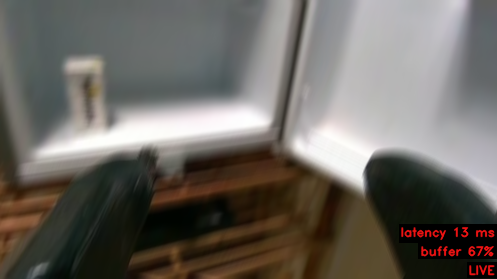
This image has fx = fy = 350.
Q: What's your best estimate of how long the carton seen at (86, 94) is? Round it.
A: 10 cm
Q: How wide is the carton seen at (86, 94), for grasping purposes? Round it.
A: 5 cm
